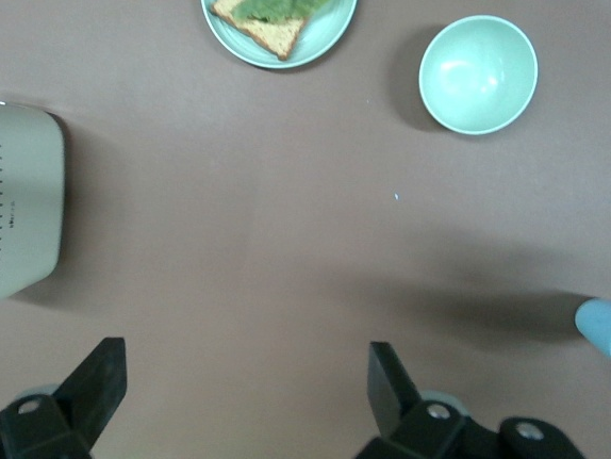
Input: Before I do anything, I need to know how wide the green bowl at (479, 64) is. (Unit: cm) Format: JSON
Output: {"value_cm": 13.1}
